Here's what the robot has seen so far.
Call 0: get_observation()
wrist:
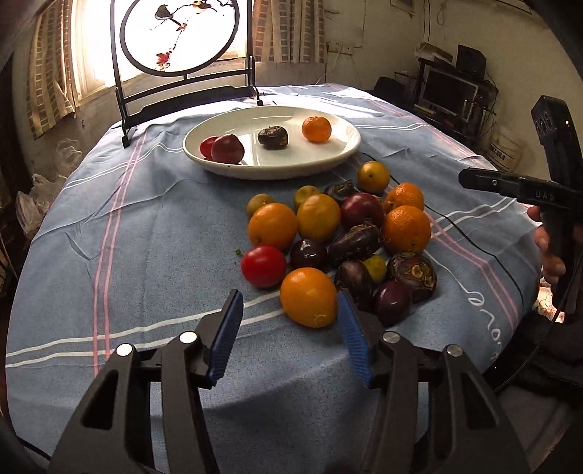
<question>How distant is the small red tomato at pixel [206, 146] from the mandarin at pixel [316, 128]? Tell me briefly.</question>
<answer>Straight line: 6.3 inches.</answer>
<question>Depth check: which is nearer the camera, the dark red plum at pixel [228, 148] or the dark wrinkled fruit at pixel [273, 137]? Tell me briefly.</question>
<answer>Should be the dark red plum.</answer>
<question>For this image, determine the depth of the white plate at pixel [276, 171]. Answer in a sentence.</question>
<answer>The white plate at pixel [276, 171] sits about 8.5 inches away.</answer>
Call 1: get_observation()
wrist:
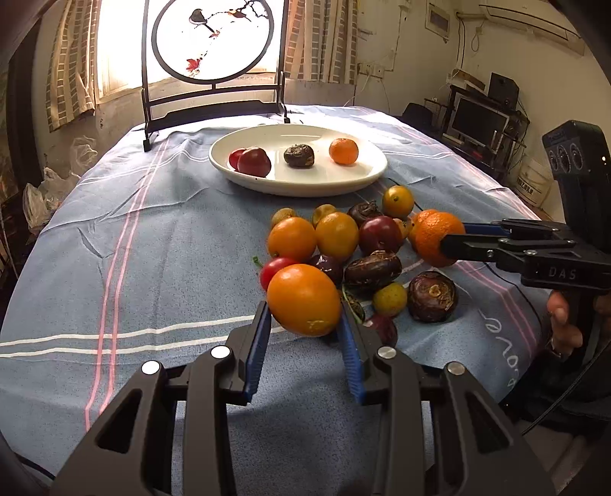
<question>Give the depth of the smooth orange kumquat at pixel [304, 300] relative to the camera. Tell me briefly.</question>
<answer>Roughly 4.0 inches from the viewpoint.</answer>
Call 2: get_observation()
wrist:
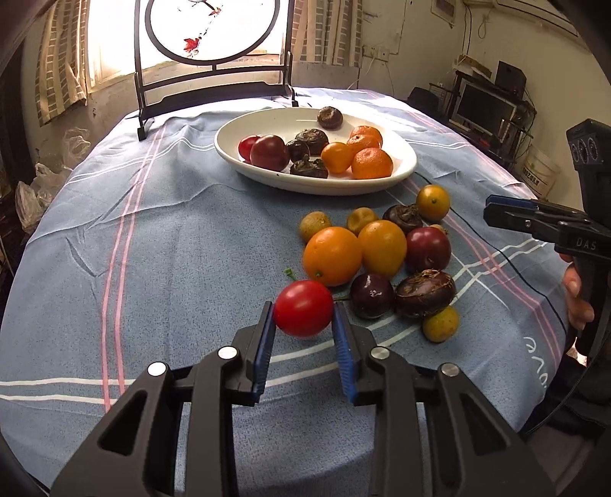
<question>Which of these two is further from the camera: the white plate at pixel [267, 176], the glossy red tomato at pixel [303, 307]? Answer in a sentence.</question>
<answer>It would be the white plate.</answer>
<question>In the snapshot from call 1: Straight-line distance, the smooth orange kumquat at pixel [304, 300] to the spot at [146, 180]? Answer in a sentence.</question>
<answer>I get 13.0 inches.</answer>
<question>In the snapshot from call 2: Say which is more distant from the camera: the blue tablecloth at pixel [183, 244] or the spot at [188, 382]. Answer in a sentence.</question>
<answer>The blue tablecloth at pixel [183, 244], it's more distant.</answer>
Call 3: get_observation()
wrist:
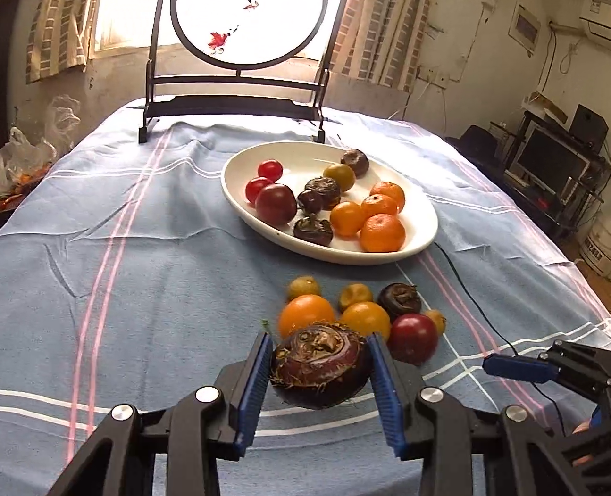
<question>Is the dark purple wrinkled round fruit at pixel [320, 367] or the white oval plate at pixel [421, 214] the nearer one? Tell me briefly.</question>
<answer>The dark purple wrinkled round fruit.</answer>
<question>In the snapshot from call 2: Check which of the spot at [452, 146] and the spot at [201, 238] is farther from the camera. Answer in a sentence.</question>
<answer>The spot at [452, 146], it's more distant.</answer>
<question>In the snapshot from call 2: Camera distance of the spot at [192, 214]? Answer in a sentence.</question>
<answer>It's 7.8 inches away.</answer>
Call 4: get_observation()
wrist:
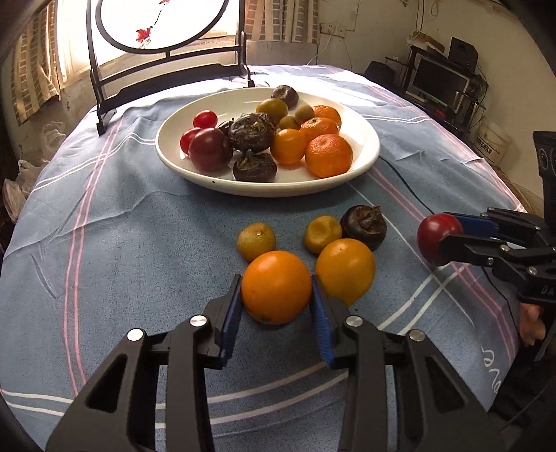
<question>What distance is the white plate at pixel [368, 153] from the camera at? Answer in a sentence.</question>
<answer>It's roughly 7.6 inches from the lens.</answer>
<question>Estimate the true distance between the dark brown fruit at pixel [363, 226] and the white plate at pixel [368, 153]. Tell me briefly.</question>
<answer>Close to 3.7 inches.</answer>
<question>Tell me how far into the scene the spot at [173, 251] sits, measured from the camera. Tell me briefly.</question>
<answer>Somewhere near 5.7 inches.</answer>
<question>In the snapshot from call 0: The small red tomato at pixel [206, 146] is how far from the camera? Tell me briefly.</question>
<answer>Close to 10.5 inches.</answer>
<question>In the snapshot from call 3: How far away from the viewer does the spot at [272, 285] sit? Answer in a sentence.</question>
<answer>The camera is 9.3 inches from the spot at [272, 285].</answer>
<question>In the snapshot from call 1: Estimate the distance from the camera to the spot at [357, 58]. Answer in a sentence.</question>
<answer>I'd estimate 40.9 inches.</answer>
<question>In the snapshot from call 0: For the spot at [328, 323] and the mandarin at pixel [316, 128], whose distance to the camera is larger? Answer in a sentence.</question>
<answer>The mandarin at pixel [316, 128] is more distant.</answer>
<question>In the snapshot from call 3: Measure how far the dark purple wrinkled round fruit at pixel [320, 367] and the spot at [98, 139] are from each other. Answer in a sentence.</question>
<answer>They're about 21.0 inches apart.</answer>
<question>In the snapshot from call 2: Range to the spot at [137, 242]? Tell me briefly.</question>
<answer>Looks like 6.7 inches.</answer>
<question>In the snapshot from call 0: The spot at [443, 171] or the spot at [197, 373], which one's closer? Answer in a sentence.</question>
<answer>The spot at [197, 373] is closer to the camera.</answer>
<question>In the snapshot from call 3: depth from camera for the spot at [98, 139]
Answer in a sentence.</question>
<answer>It's 15.4 inches away.</answer>
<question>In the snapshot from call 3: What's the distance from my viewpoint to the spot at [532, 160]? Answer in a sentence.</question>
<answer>It's about 49.4 inches away.</answer>
